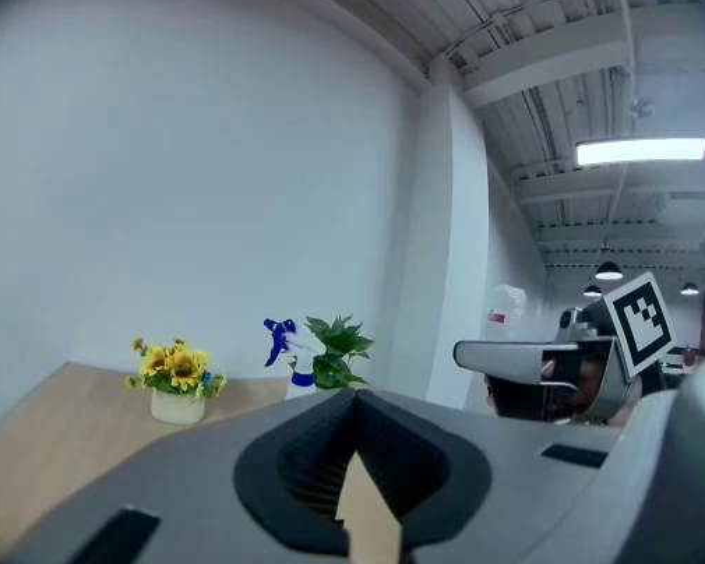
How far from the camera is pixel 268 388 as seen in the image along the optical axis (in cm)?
75.5

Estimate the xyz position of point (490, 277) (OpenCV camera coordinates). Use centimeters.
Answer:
(164.5, -6.2, 224.4)

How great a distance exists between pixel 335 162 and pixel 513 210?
326.3cm

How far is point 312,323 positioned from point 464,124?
2000mm

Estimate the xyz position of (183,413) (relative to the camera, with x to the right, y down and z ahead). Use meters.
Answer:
(-0.448, 0.347, 0.414)

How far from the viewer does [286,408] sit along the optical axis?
0.085 metres

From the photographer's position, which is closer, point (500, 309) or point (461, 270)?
point (461, 270)

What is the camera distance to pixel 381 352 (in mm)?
1288

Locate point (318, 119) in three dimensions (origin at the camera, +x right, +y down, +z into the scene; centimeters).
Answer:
(-18.0, -86.4, 95.3)

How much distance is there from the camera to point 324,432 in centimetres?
7.7

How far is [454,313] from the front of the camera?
1.288 metres

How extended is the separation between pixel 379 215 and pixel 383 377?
1.033m

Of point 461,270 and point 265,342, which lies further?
point 461,270

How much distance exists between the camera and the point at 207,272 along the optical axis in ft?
2.349

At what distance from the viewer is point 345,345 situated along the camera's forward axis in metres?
0.573

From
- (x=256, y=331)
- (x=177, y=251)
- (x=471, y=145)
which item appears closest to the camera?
(x=177, y=251)

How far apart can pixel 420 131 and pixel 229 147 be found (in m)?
1.445

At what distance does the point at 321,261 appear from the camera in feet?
3.313

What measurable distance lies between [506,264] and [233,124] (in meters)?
3.258

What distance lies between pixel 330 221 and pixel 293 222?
19.2 centimetres

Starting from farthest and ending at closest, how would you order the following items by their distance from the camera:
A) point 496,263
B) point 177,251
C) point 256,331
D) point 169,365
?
point 496,263 → point 256,331 → point 177,251 → point 169,365

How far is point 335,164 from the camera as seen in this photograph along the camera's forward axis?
1.032m

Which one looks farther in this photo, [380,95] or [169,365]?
[380,95]
